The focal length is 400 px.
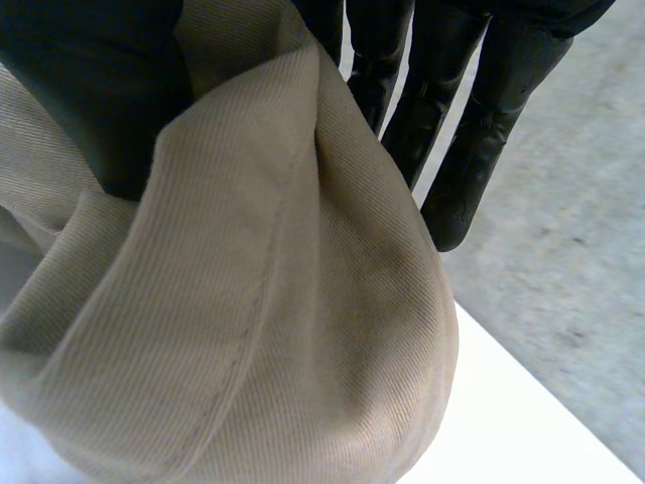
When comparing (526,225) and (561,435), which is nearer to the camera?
(561,435)

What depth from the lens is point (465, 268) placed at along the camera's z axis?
579mm

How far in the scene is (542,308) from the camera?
0.517m

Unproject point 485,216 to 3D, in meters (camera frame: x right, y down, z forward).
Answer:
(0.240, -0.032, 0.571)

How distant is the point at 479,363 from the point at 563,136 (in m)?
0.330

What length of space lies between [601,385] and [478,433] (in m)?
0.271

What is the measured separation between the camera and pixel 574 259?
502 millimetres

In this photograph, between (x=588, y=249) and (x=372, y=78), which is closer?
(x=372, y=78)

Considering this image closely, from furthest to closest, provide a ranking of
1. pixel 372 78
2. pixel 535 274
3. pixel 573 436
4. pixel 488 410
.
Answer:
pixel 535 274, pixel 573 436, pixel 488 410, pixel 372 78

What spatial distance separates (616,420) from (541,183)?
0.302m

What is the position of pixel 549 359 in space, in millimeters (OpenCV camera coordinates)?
(296, 155, 505)

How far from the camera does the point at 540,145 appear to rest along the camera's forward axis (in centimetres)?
53.8

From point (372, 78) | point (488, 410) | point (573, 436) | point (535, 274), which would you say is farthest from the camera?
point (535, 274)

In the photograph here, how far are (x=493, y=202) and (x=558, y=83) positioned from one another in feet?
0.587

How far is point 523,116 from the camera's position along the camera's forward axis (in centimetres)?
55.5

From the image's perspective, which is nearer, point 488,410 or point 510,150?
point 488,410

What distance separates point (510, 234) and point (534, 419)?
25.2cm

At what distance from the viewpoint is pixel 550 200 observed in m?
0.525

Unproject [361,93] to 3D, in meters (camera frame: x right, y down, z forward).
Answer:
(0.014, -0.048, 0.131)

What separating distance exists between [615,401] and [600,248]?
0.596 feet

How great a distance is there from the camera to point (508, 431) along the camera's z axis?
332 millimetres

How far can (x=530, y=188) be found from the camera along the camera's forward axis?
54.0 cm

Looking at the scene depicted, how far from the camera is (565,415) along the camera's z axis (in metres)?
0.460
